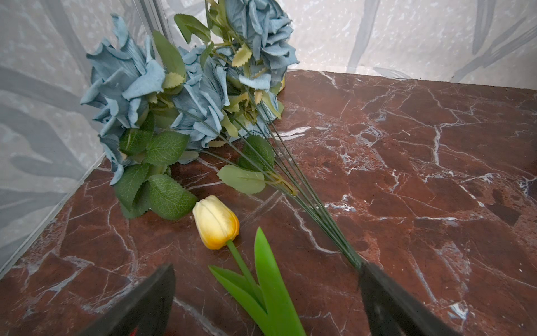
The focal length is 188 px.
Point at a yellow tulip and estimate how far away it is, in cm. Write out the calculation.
Position in the image: (216, 222)
Endpoints: (202, 198), (226, 242)
Apparent size = sqrt((226 - 202)^2 + (242 - 198)^2) = 50 px
True size ≈ 4.0 cm
Depth = focal length * true size / apparent size = 188 * 4.0 / 50 = 15.0 cm
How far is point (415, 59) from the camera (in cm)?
36.7
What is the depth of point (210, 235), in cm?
15.1
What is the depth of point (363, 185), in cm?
21.8
